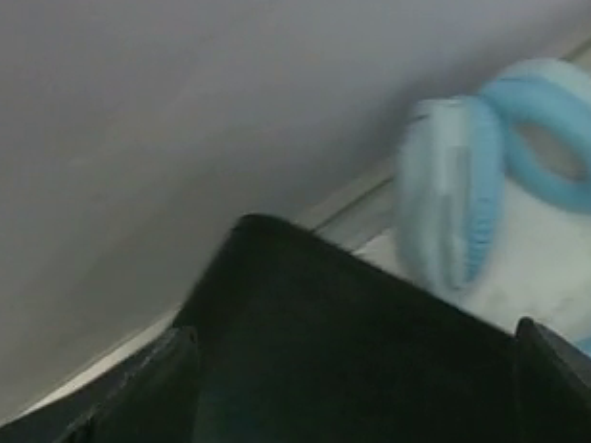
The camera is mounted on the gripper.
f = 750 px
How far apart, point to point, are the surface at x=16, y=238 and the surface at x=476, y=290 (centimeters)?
29.0
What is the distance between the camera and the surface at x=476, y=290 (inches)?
19.4
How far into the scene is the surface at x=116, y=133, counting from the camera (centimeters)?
32.7
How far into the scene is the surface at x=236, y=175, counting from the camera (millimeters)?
430
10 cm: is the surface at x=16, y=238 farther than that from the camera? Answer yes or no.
yes
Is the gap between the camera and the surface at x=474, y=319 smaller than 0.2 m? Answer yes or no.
no
